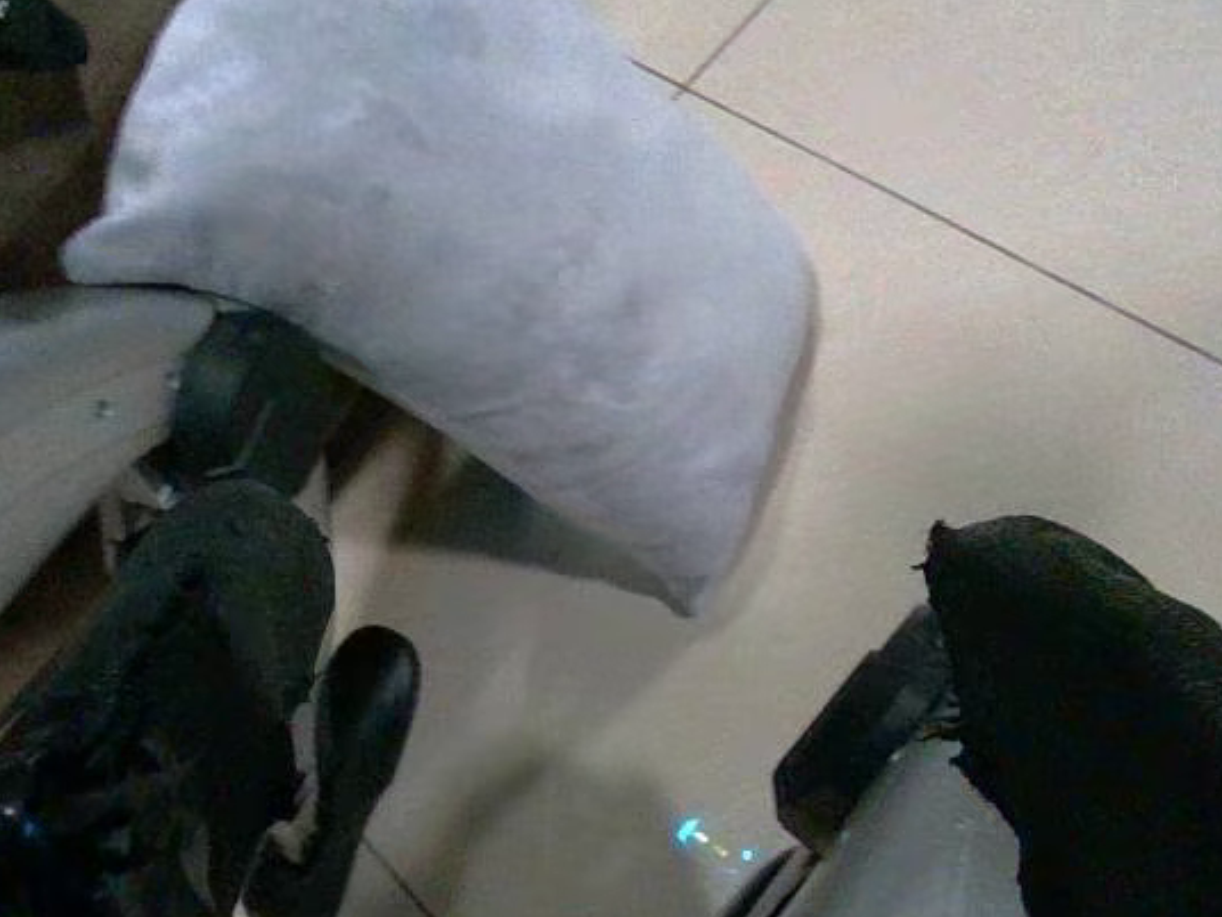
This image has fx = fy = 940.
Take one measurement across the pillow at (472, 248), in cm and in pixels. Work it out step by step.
Real size ≈ 19.9 cm
Edge pixels: (393, 397), (594, 23)
Apparent size = √((594 - 393)² + (397 - 23)²) = 425 px
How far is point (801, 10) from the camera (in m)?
0.734
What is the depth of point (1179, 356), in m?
0.574
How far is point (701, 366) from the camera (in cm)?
47.4
